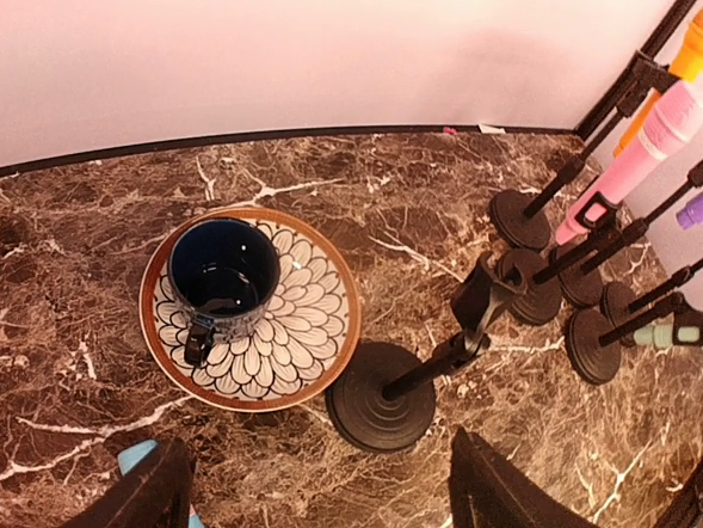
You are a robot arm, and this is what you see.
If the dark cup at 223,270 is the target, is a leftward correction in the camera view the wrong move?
no
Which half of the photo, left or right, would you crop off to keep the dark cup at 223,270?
right
